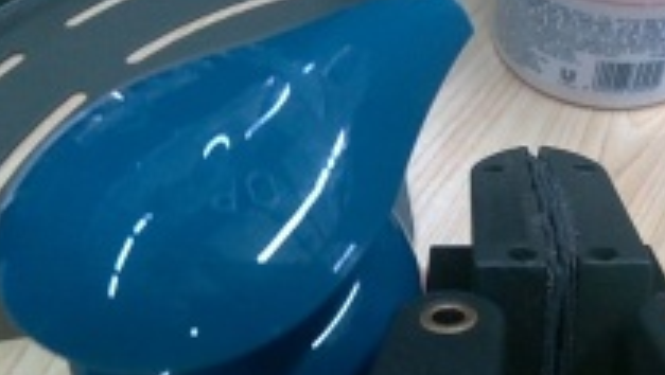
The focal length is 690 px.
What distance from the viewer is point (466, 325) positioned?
0.072 m

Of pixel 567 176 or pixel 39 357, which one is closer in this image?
pixel 567 176

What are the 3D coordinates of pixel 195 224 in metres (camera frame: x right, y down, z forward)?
(-0.012, 0.003, 0.065)

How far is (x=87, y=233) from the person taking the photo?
74 mm

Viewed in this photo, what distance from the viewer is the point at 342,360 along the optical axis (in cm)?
7.6

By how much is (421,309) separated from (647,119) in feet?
0.663

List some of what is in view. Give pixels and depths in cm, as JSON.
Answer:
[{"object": "blue-capped bottle", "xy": [224, 236], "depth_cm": 6.3}]

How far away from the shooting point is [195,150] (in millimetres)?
64

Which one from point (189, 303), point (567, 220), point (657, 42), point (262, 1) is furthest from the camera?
point (262, 1)

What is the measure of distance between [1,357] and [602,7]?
0.707ft

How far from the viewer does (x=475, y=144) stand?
24.7cm

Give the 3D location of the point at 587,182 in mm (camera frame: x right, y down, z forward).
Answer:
(37, -1, 97)

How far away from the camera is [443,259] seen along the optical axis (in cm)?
9.0

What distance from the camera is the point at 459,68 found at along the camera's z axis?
10.67 inches

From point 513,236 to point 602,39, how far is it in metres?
0.165

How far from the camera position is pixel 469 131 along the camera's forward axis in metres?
0.251

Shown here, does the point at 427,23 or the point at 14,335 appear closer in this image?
the point at 427,23
